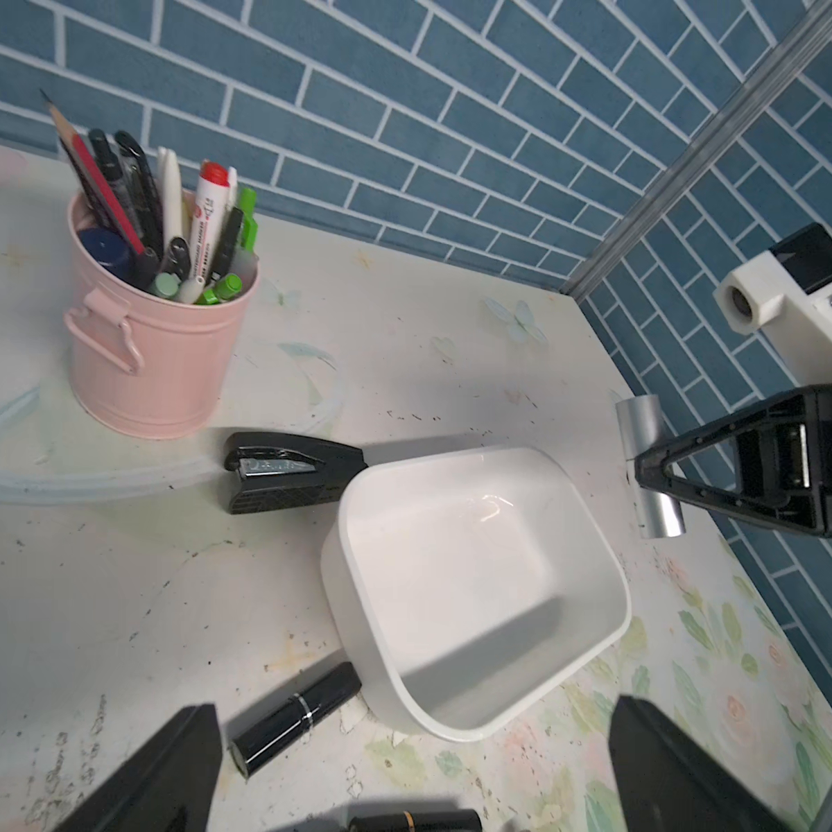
<question>Give the straight-line distance between the pink pen cup at x=153, y=348 and the tool tip.
[1] 2.8 centimeters
[2] 11.5 centimeters
[3] 23.5 centimeters
[4] 5.6 centimeters</question>
<answer>3</answer>
